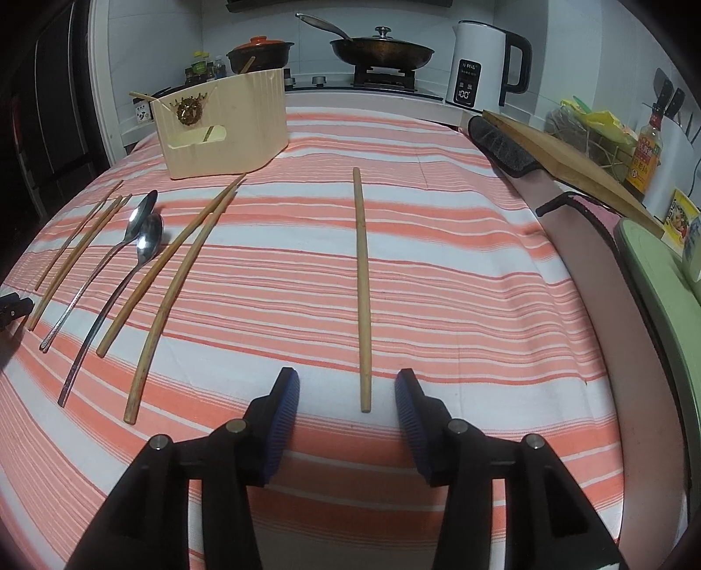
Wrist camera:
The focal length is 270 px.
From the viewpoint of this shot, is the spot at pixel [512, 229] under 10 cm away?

No.

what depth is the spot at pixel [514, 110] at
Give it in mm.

524

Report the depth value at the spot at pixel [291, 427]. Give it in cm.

11

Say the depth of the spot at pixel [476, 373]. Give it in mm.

126

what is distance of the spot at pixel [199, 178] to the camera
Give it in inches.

11

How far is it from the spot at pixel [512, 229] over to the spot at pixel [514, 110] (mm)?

691

